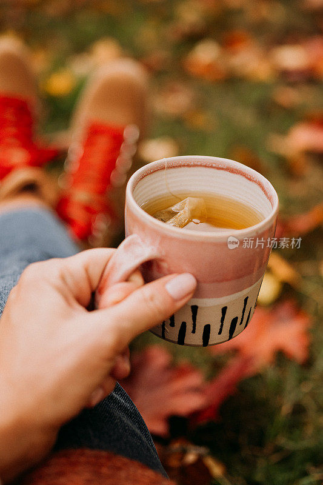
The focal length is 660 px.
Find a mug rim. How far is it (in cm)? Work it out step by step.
Pixel: (206, 163)
Endpoints: (126, 188), (277, 204)
Size in the image = √((277 - 126)² + (204 - 188)²) = 152 px
Actual size ≈ 8.5 cm
Depth = focal length · actual size / size in the image = 660 · 8.5 / 152 = 36.9 cm
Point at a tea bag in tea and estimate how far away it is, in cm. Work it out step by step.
Pixel: (183, 212)
Endpoints: (156, 218), (205, 207)
Size in the image = √((205 - 156)² + (218 - 207)²) = 50 px
Actual size ≈ 2.9 cm
Depth = focal length · actual size / size in the image = 660 · 2.9 / 50 = 38.3 cm
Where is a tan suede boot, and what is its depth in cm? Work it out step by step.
Pixel: (103, 150)
Endpoints: (85, 240), (123, 59)
Size in the image = √((123 - 85)² + (240 - 59)²) = 185 px
Actual size ≈ 22.1 cm
Depth = focal length · actual size / size in the image = 660 · 22.1 / 185 = 78.8 cm
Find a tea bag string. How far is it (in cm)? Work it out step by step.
Pixel: (167, 182)
Endpoints: (163, 159), (175, 198)
Size in the image = √((175 - 163)² + (198 - 159)²) = 41 px
Actual size ≈ 2.4 cm
Depth = focal length · actual size / size in the image = 660 · 2.4 / 41 = 38.6 cm
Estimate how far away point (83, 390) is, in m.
0.339
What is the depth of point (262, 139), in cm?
90.0
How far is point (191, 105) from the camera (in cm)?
97.2
